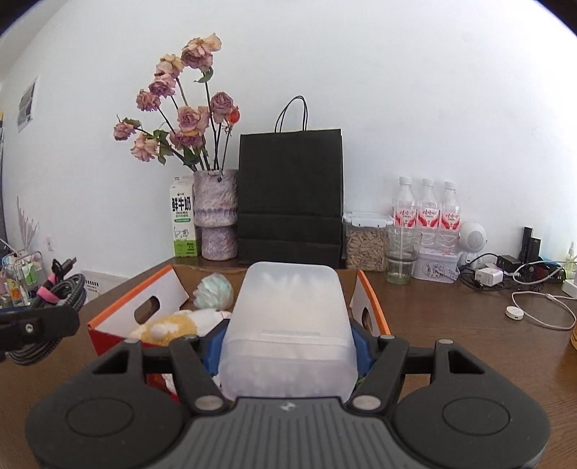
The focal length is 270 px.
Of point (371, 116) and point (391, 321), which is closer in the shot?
point (391, 321)

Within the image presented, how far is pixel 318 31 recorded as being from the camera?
553mm

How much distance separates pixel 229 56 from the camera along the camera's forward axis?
63.5 centimetres

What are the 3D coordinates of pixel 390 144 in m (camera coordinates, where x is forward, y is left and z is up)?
(0.612, -0.261, 0.300)

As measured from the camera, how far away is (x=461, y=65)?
0.479 metres

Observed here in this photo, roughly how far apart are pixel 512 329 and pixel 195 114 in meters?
0.758

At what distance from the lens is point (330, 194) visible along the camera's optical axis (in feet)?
1.896

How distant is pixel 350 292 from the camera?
0.431m

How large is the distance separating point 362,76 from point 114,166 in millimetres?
940

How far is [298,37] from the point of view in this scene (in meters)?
0.573

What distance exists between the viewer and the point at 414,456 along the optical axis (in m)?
0.037

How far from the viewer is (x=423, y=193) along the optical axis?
59.8 centimetres

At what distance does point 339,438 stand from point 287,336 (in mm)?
66

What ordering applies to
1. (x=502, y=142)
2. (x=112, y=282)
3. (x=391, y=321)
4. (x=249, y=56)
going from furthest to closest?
1. (x=112, y=282)
2. (x=249, y=56)
3. (x=502, y=142)
4. (x=391, y=321)

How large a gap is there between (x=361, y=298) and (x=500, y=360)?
0.234m

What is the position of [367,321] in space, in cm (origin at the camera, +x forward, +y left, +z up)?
(33.7, -10.3, -8.1)

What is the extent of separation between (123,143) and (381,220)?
942 mm

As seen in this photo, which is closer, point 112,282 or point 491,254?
point 491,254

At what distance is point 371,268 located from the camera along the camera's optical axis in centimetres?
61.4

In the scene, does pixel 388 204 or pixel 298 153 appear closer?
pixel 298 153

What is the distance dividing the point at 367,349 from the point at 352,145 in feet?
2.127

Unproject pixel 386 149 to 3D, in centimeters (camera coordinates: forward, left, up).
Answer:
(61.9, -25.2, 28.6)

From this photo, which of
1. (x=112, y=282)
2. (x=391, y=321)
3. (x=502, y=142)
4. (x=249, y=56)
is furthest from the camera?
(x=112, y=282)
